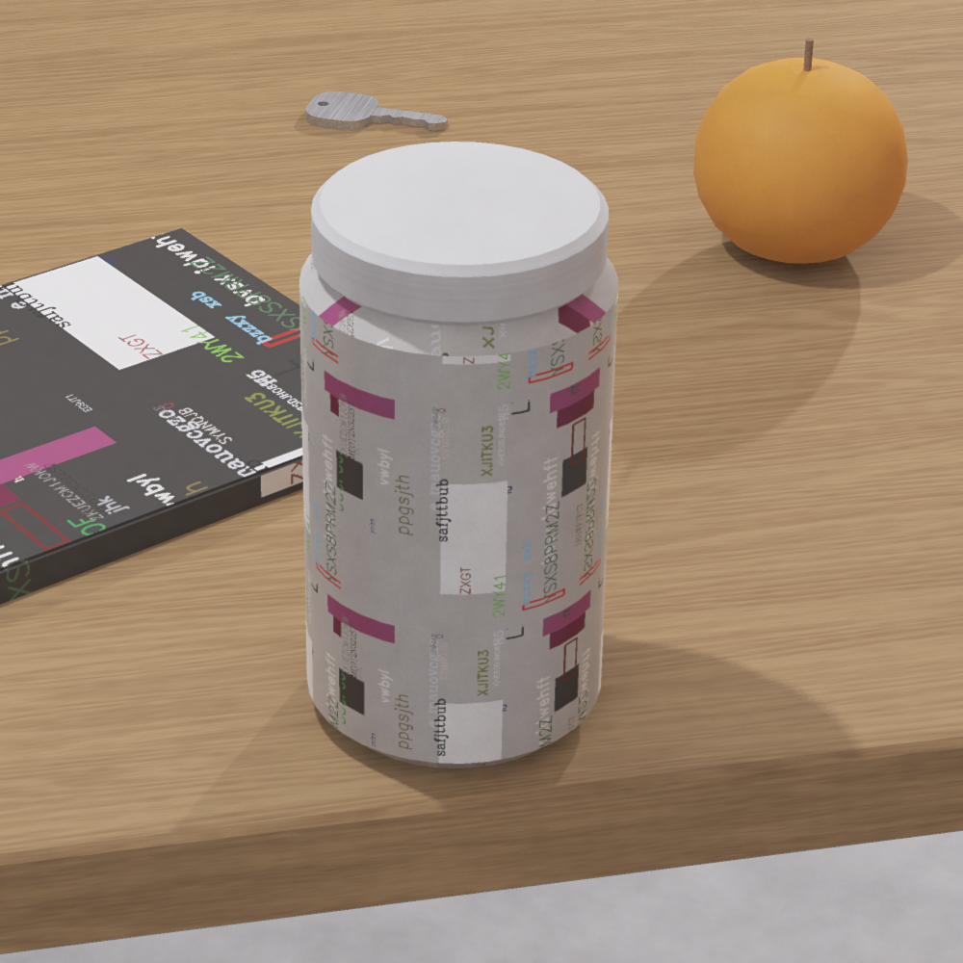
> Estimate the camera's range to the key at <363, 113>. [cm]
about 102.3cm
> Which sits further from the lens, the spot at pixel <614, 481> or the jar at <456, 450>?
the spot at pixel <614, 481>
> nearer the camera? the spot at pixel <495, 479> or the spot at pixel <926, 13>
the spot at pixel <495, 479>
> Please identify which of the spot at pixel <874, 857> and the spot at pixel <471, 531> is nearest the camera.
the spot at pixel <471, 531>
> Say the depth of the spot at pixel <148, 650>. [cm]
about 74.7cm
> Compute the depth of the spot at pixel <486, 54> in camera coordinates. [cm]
about 107.9cm
